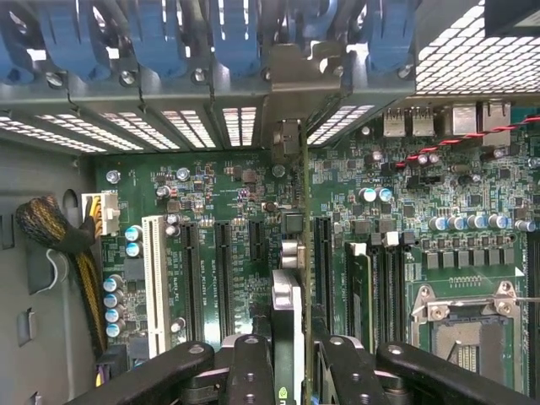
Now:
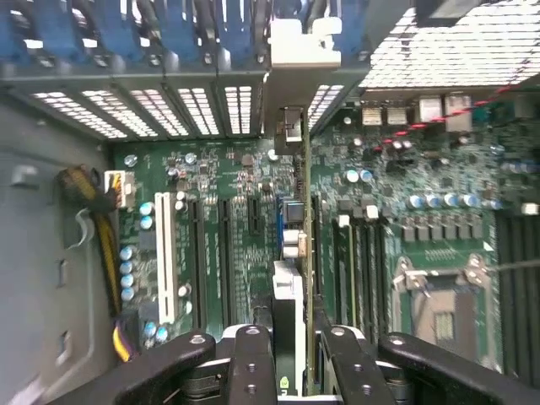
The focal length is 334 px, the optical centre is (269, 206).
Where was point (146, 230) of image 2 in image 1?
[133, 258]
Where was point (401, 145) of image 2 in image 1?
[426, 160]
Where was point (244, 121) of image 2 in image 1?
[245, 136]
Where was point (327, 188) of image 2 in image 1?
[340, 208]
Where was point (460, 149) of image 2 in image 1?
[492, 162]
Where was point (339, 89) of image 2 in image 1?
[368, 109]
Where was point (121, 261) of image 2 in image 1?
[105, 292]
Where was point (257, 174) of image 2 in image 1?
[260, 191]
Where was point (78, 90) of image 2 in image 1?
[29, 114]
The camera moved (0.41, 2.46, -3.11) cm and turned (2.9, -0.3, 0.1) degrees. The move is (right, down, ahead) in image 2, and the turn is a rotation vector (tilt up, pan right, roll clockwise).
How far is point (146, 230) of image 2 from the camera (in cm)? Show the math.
In image 1: (133, 258)
Lens distortion: small
Without the rotation = (133, 258) rotated by (-2.9, 0.3, -0.1) degrees = (134, 276)
Parallax in y = 276 - 230 = 46 px
Pixels from centre = 276 - 206 = 70 px
Depth = (focal length * move down - pixels from centre * move ahead) / parallax = (334 * 2.46 - 70 * (-3.11)) / 46 = (821.64 - (-217.7)) / 46 = 1039.34 / 46 = 22.6 cm
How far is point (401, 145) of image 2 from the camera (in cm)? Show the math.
In image 1: (426, 160)
Lens distortion: small
Without the rotation = (426, 160) rotated by (-2.9, 0.3, -0.1) degrees = (427, 177)
Parallax in y = 177 - 145 = 32 px
Pixels from centre = 177 - 206 = -29 px
Depth = (focal length * move down - pixels from centre * move ahead) / parallax = (334 * 2.46 - (-29) * (-3.11)) / 32 = (821.64 - 90.19) / 32 = 731.45 / 32 = 22.9 cm
